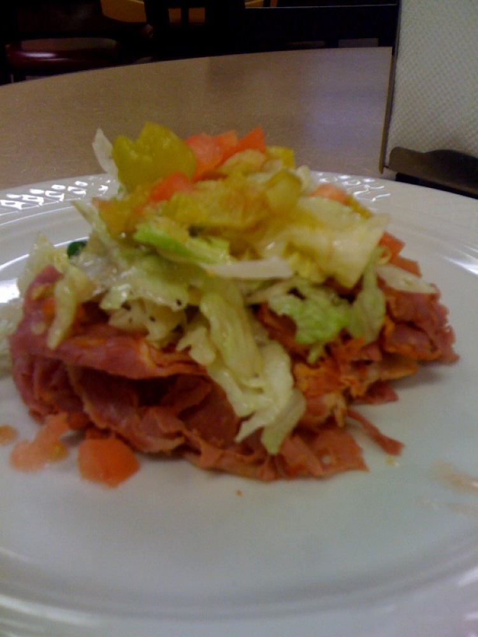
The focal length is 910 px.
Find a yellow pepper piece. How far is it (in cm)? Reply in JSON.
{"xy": [152, 156], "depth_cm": 28.9}
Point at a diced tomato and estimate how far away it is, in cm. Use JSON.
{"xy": [106, 460], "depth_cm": 26.7}
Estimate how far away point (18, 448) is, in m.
0.273
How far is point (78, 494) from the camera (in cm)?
25.9
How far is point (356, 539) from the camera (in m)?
0.243
